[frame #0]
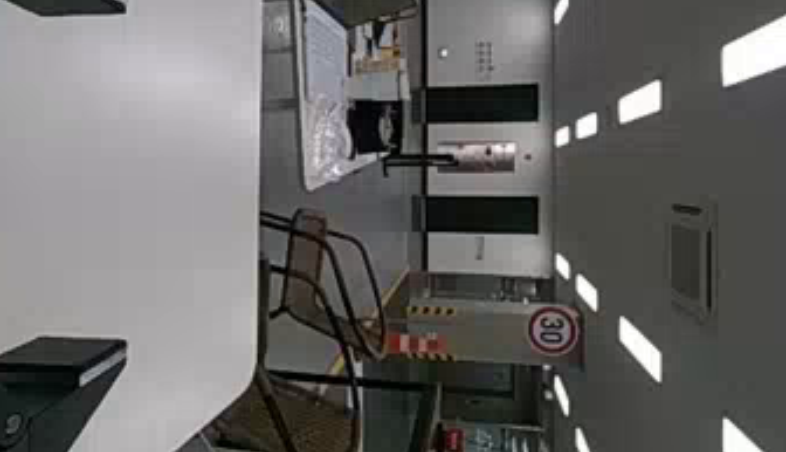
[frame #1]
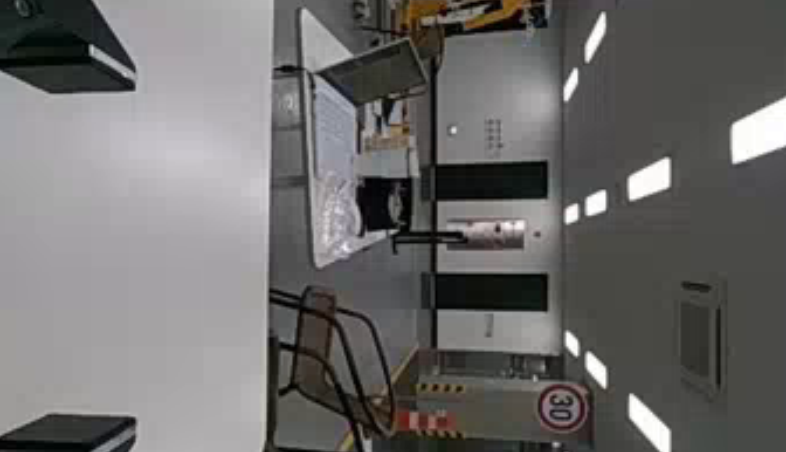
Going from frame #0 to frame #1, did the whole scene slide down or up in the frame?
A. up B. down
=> B.
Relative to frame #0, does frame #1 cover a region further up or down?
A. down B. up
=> B.
